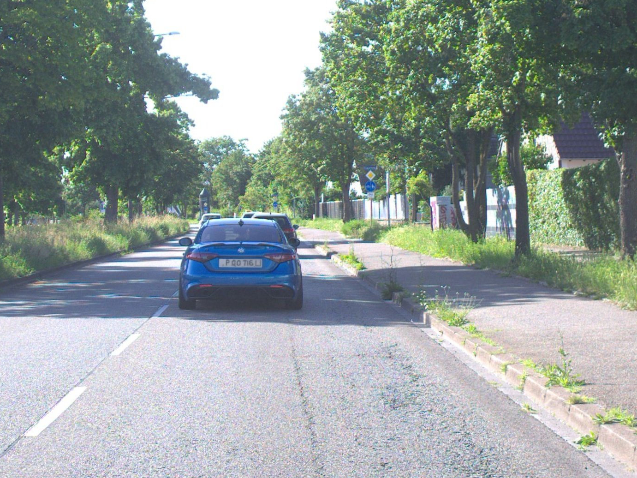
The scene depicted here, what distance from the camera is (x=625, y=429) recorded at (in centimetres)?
1040

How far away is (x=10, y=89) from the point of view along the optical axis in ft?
117

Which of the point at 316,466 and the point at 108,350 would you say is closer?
the point at 316,466

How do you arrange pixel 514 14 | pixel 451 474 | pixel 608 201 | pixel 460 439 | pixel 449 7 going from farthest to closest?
pixel 608 201 → pixel 449 7 → pixel 514 14 → pixel 460 439 → pixel 451 474

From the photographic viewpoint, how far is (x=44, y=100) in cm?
3652

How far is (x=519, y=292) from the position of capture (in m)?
26.7

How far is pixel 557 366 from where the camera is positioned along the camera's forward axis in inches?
574

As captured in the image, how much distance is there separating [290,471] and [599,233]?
33438 mm

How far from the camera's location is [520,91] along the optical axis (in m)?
30.7

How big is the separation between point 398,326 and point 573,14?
22.5 feet

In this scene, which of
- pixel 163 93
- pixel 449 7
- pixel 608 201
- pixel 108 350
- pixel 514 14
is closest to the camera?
pixel 108 350

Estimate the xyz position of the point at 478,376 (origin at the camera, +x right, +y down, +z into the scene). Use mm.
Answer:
(1558, 1329, 15440)

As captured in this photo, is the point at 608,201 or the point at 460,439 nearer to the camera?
the point at 460,439

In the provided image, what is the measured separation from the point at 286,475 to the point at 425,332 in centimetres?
1142

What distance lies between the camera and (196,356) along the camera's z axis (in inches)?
677

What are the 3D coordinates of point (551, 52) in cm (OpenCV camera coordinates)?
(405, -321, 2746)

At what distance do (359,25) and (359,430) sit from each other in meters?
31.0

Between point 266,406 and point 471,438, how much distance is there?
7.32 ft

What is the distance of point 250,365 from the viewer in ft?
53.4

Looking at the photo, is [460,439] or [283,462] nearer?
[283,462]

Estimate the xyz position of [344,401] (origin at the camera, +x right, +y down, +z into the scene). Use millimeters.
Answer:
(218, 1351, 13249)

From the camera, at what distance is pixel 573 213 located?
45.2 meters

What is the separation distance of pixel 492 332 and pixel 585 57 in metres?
10.5
